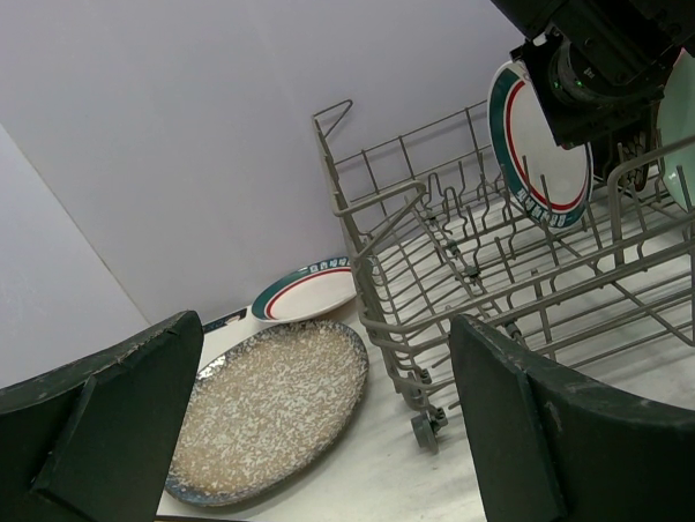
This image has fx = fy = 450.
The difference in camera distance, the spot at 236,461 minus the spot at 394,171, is -0.260 m.
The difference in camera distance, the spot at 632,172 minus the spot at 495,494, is 0.436 m.
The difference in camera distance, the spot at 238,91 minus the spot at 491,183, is -0.103 m.
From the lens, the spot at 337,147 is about 0.703 m away.
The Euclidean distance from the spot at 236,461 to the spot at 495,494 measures 0.427 m.
